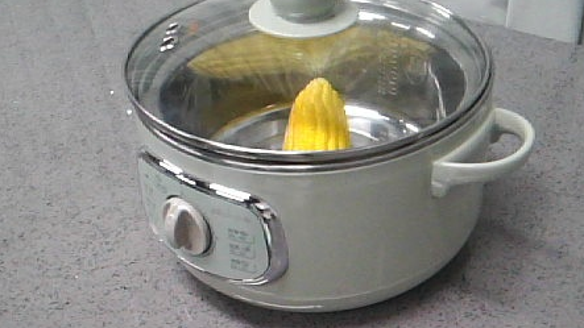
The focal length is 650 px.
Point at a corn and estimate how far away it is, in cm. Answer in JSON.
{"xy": [317, 127], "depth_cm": 45.9}
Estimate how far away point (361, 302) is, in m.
0.42
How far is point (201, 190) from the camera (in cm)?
37.5
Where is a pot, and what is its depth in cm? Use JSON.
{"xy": [323, 229], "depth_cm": 37.3}
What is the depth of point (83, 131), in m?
0.65
